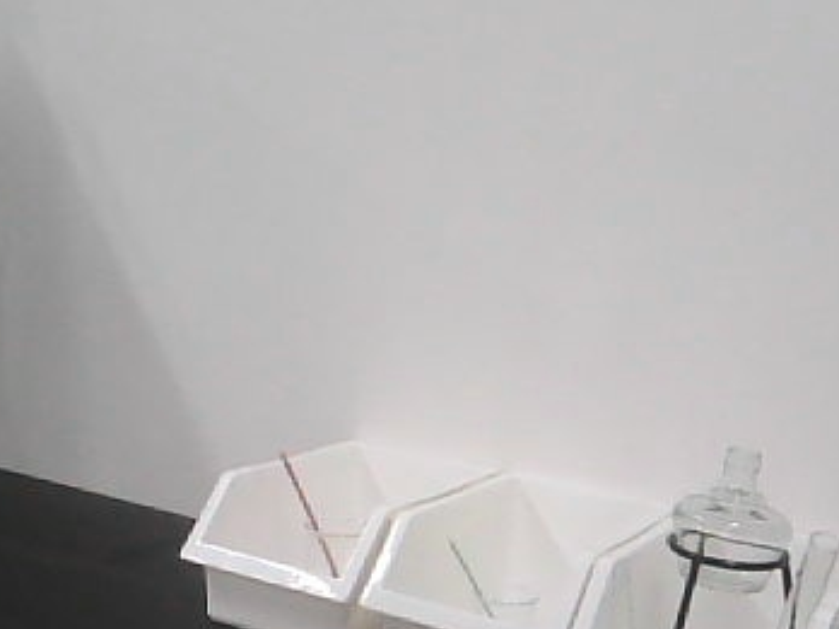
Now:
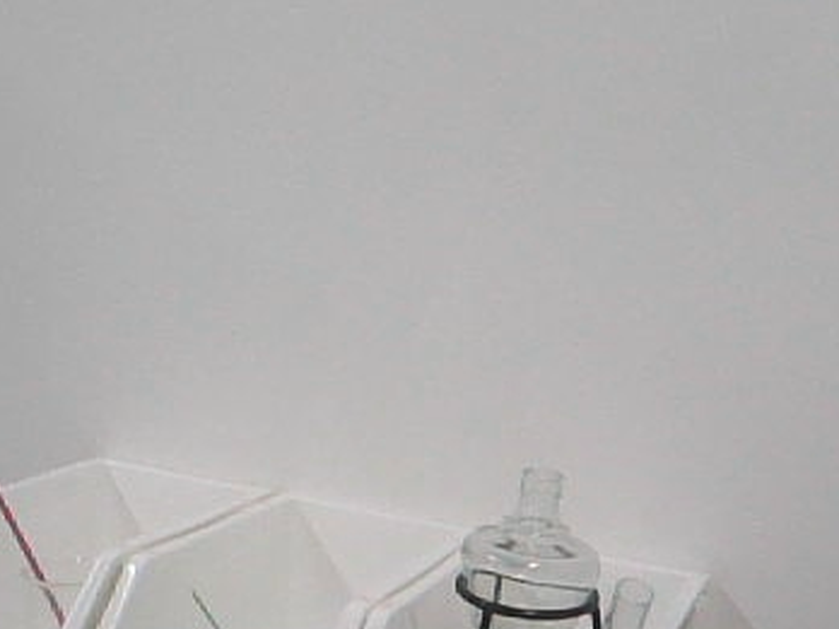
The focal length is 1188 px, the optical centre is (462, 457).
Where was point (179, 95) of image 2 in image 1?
[435, 137]
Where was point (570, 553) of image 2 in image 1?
[764, 517]
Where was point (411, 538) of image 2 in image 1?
[619, 511]
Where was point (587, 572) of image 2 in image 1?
[779, 534]
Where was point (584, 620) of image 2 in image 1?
[776, 574]
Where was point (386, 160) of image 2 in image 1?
[609, 190]
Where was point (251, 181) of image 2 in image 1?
[493, 209]
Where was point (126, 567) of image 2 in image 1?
[395, 521]
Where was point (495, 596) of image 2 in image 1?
[700, 550]
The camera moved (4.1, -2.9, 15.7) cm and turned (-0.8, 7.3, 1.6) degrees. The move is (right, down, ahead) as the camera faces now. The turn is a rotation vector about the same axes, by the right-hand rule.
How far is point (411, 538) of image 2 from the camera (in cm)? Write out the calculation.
Match in image 1: (619, 511)
Lens distortion: small
Without the rotation = (619, 511) rotated by (0.8, -7.3, -1.6) degrees = (468, 492)
Parallax in x = 468 - 411 = 57 px
Pixels from centre = 468 - 462 = 6 px
Depth = (focal length * move right - pixels from centre * move ahead) / parallax = (1188 * 4.1 - 6 * 15.7) / 57 = (4870.8 - 94.2) / 57 = 4776.6 / 57 = 83.8 cm
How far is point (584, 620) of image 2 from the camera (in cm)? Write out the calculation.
Match in image 1: (776, 574)
Lens distortion: small
Without the rotation = (776, 574) rotated by (0.8, -7.3, -1.6) degrees = (621, 548)
Parallax in y = 548 - 620 = -72 px
Pixels from centre = 548 - 457 = 91 px
Depth = (focal length * move down - pixels from centre * move ahead) / parallax = (1188 * (-2.9) - 91 * 15.7) / (-72) = (-3445.2 - 1428.7) / (-72) = -4873.9 / (-72) = 67.7 cm
